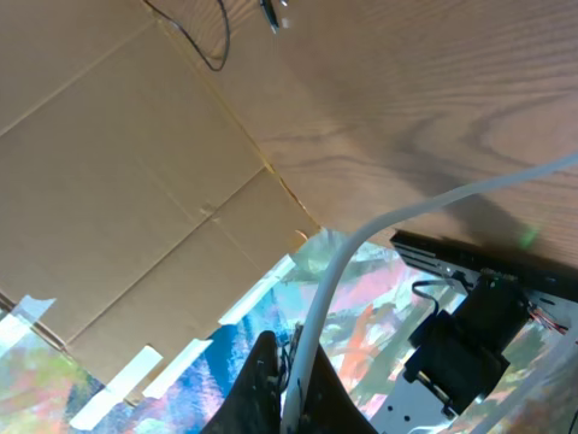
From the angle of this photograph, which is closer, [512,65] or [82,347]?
[512,65]

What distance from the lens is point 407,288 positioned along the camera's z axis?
1.154 m

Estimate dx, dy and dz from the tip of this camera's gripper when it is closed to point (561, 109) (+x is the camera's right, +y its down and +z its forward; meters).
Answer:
(0.191, -0.109, 0.178)

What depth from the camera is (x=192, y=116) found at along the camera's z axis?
2.707 ft

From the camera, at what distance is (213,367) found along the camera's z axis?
0.938 meters

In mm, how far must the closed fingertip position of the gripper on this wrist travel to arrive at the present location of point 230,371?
941

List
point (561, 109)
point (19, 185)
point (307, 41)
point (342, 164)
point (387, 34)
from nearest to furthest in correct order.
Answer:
1. point (561, 109)
2. point (387, 34)
3. point (307, 41)
4. point (342, 164)
5. point (19, 185)

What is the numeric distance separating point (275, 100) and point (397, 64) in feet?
0.982

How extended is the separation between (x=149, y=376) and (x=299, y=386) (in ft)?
3.049

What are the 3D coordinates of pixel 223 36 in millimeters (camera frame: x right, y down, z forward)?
(-103, -281, 603)

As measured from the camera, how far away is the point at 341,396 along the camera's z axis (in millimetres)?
64

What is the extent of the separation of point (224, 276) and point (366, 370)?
0.533 meters

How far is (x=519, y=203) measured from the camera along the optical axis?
37.2 centimetres

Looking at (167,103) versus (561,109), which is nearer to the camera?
(561,109)

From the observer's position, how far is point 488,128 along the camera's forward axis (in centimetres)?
33.4

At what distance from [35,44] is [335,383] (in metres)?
0.859

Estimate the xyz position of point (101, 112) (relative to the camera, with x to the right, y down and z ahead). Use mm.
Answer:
(-370, -206, 754)

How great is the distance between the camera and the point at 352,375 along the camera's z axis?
1.119m

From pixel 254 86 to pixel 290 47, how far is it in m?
0.180

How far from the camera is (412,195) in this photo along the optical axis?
20.39 inches

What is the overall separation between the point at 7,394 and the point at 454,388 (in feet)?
2.776

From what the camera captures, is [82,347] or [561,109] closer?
[561,109]

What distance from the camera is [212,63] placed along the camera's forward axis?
72.3 centimetres

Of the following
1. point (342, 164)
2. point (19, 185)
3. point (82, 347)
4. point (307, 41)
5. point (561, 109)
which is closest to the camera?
point (561, 109)

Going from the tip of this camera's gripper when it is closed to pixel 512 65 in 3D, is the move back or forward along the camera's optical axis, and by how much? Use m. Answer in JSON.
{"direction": "forward", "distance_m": 0.181}

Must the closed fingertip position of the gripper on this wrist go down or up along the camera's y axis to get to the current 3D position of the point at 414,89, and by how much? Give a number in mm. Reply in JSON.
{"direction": "up", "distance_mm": 154}

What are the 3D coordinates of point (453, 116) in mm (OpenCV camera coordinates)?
(148, -91, 356)
